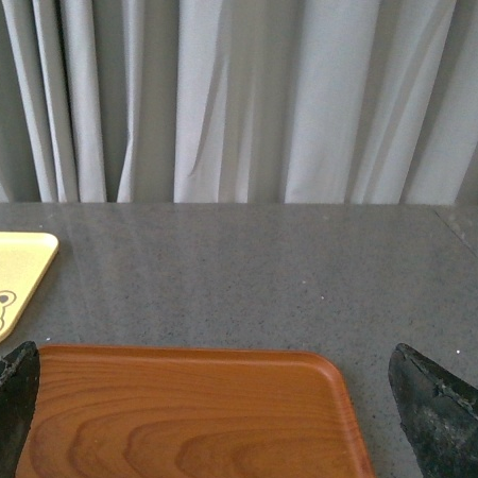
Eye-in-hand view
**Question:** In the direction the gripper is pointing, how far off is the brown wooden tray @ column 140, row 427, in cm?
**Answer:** 15.8 cm

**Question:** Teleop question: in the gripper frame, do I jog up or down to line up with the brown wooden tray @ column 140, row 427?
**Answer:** down

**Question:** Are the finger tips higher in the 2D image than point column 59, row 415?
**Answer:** yes

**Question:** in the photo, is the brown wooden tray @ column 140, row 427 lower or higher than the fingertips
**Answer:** lower

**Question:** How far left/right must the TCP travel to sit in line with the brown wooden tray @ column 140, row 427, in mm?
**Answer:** left 41 mm

